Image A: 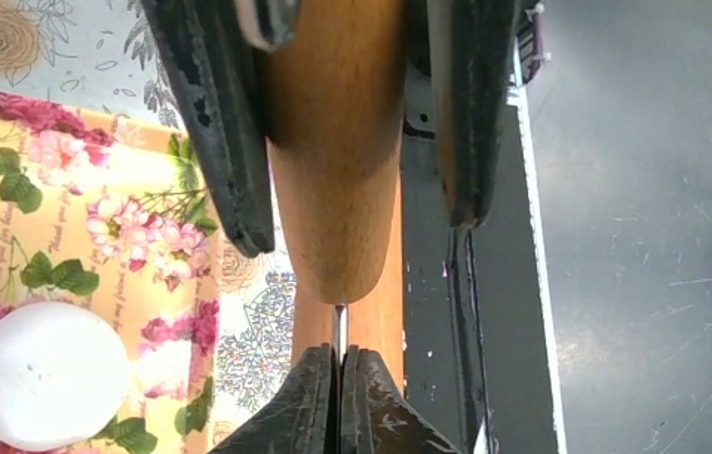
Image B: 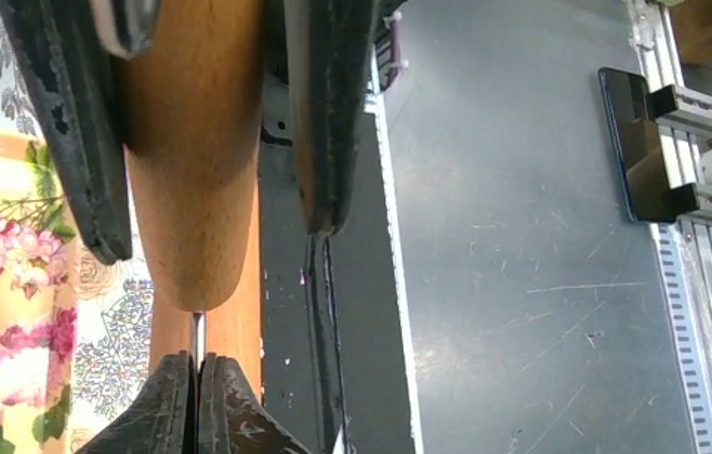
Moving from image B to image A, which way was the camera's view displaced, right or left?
Left.
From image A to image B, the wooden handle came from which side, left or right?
Right.
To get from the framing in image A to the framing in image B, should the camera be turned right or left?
Right.
